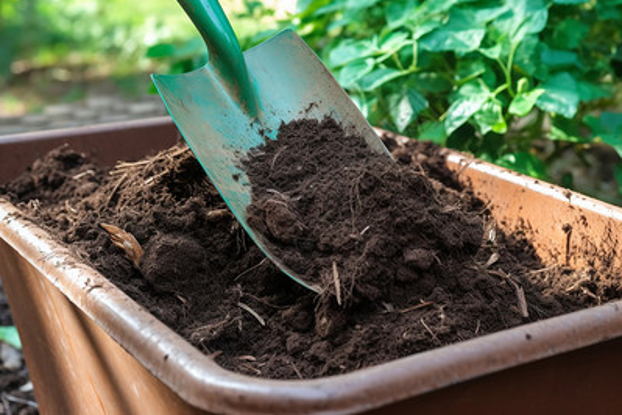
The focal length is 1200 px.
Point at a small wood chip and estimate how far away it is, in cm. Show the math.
Location: (125, 242)
Edge pixels: (100, 223), (141, 259)
Size in the image = sqrt((141 - 100)^2 + (259 - 223)^2) = 55 px
Real size: about 4.5 cm
Depth = focal length * real size / size in the image = 1200 * 4.5 / 55 = 98.2 cm
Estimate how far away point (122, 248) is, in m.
1.006
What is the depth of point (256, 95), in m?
1.165
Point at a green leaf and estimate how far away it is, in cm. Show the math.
Location: (454, 39)
Edge pixels: (421, 42), (484, 36)
Size in the image = sqrt((484 - 421)^2 + (42 - 36)^2) = 63 px
Real size: about 6.9 cm
Depth = focal length * real size / size in the image = 1200 * 6.9 / 63 = 131.4 cm
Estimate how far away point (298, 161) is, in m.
1.069
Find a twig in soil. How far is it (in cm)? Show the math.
Location: (516, 289)
Edge pixels: (499, 270), (527, 315)
Size in the image = sqrt((527 - 499)^2 + (315 - 270)^2) = 53 px
Real size: about 4.2 cm
Depth = focal length * real size / size in the image = 1200 * 4.2 / 53 = 95.1 cm
